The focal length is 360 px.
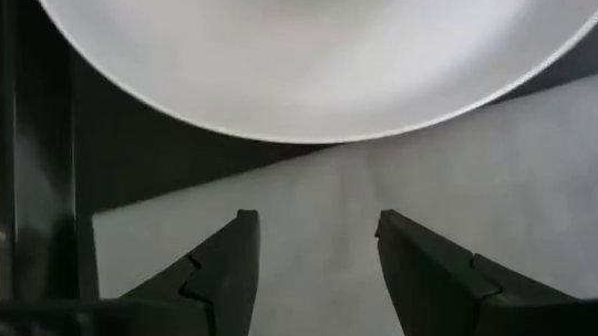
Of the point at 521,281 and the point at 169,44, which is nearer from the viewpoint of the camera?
the point at 521,281

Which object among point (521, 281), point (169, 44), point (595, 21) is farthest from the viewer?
point (169, 44)

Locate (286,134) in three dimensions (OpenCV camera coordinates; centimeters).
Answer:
(-0.4, -1.1, 11.9)

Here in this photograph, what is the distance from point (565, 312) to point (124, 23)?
16.1 centimetres

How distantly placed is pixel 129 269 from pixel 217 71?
0.089 meters

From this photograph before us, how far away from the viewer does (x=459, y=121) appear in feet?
0.447

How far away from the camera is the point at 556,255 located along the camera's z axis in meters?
0.127

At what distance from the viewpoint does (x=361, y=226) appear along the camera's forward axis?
0.454 ft

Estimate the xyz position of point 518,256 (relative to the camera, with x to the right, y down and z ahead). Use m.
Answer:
(0.078, 0.032, 0.129)

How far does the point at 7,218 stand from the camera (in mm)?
137

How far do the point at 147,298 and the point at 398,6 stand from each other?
0.139m

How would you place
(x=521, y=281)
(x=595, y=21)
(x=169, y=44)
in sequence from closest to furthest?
1. (x=521, y=281)
2. (x=595, y=21)
3. (x=169, y=44)

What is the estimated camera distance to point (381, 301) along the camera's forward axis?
0.444 ft

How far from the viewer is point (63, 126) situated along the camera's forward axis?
0.157 metres

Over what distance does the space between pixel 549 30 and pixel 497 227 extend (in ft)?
0.232

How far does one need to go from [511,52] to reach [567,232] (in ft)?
0.220

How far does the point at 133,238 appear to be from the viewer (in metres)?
0.150

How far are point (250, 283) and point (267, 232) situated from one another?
5.5 cm

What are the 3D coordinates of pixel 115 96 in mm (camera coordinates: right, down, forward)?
(-81, -32, 157)

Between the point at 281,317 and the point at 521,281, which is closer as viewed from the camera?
the point at 521,281

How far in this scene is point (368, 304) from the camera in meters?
0.136

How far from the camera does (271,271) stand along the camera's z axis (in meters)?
0.141
